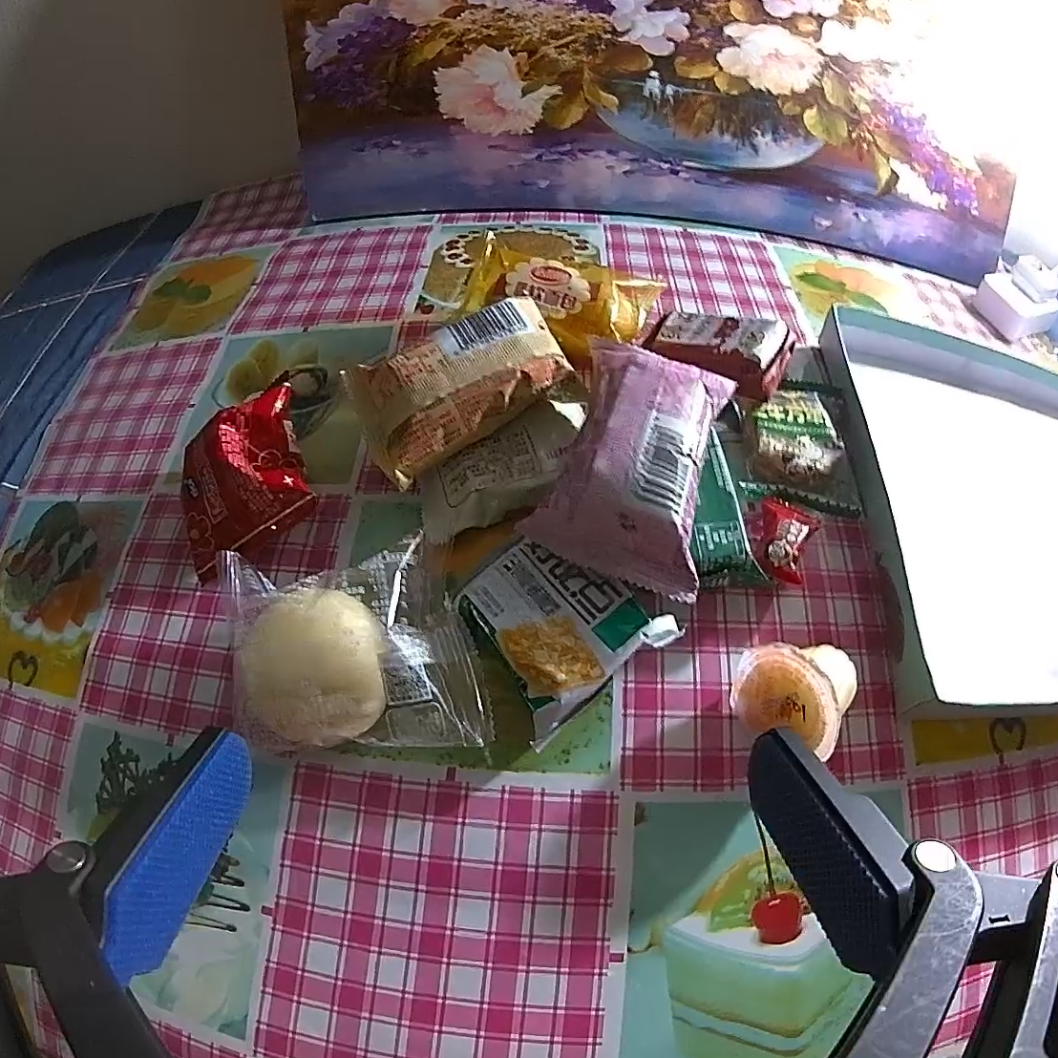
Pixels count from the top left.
Q: Please work out how wide the cracker packet at x=428, y=400 is. Tell me briefly.
A: The cracker packet at x=428, y=400: about 48 mm.
Q: Need the farther of the red foil pack at x=247, y=491 and the flower painting at x=497, y=98 from the camera. Tell me briefly.
A: The flower painting.
Q: Which sits further from the lens, the pink packet at x=619, y=513 or the cracker packet at x=428, y=400? Tell me briefly.
A: the cracker packet
Q: The cracker packet at x=428, y=400 length? Tell me briefly.
A: I make the cracker packet at x=428, y=400 about 90 mm.
Q: What distance separates the flower painting at x=497, y=98 from the pink packet at x=619, y=513? Tell me briefly.
A: I get 338 mm.
